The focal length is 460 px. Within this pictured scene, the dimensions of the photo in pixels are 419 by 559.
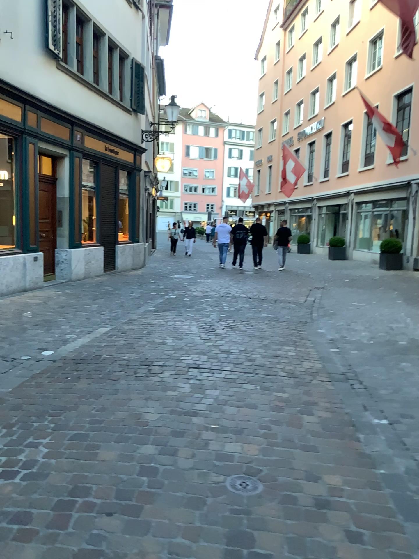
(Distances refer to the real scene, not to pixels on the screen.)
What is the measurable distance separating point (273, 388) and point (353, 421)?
73 centimetres

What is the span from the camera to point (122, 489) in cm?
221

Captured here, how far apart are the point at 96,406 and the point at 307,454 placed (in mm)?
1467

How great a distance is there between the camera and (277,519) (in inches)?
80.3

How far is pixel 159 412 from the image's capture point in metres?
3.13

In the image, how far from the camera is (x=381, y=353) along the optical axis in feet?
16.1

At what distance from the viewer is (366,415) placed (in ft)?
10.8

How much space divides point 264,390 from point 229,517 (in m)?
1.67

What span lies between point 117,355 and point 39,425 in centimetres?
157

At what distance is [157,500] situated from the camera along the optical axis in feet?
7.00

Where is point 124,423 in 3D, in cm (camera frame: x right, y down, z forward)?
(-53, 95, 294)

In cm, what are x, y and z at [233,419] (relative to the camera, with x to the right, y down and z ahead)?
(16, 97, 308)

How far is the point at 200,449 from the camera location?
264 centimetres

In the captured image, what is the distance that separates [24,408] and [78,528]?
1482 millimetres

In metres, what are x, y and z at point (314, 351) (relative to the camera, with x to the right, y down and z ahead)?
(1.11, 0.82, 4.89)

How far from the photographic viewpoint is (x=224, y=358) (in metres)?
4.51

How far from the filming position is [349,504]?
7.27 ft
